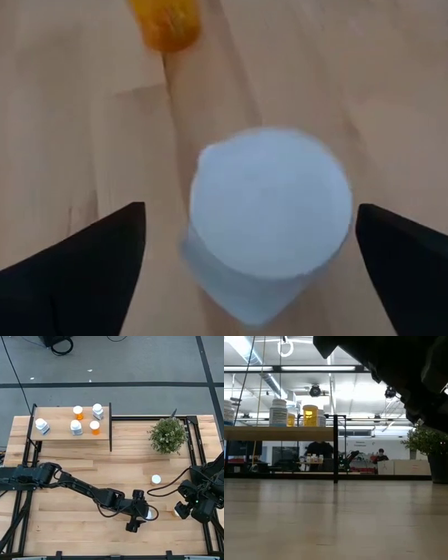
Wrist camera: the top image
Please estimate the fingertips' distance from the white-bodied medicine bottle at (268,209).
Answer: 2.8 centimetres
